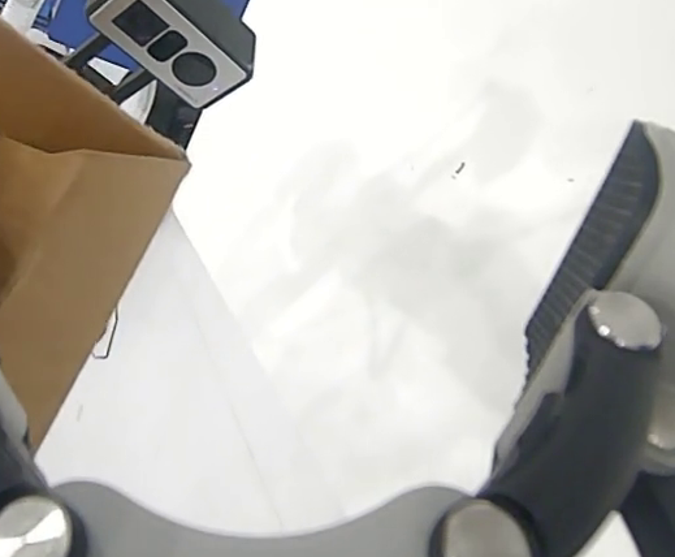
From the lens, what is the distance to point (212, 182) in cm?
67.4

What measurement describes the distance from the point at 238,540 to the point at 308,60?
21.65 inches

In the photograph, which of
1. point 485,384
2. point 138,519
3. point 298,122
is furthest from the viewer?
point 298,122

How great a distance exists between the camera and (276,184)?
1.822 ft

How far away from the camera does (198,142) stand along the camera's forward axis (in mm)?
745

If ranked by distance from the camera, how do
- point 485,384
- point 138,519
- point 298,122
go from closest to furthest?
1. point 138,519
2. point 485,384
3. point 298,122

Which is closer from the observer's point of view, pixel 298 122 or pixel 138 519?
pixel 138 519

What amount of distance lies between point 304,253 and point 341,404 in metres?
0.12

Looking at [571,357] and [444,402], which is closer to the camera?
[571,357]

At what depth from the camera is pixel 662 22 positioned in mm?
298

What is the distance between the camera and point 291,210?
52.2 centimetres

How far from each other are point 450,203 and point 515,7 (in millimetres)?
127

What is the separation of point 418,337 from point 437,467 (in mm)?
67

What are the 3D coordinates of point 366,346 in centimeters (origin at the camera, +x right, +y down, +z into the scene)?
(1.9, 4.0, 41.3)

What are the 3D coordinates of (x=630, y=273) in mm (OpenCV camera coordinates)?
(36, -1, 84)

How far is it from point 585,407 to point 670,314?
21mm

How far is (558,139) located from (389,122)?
138mm

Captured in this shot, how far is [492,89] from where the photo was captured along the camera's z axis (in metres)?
0.37

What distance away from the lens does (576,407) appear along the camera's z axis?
0.240 feet

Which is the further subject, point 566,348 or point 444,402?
point 444,402

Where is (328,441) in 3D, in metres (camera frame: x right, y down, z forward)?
(-0.005, 0.099, 0.423)

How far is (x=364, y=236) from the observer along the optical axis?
439 millimetres

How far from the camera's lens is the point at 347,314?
1.425 feet
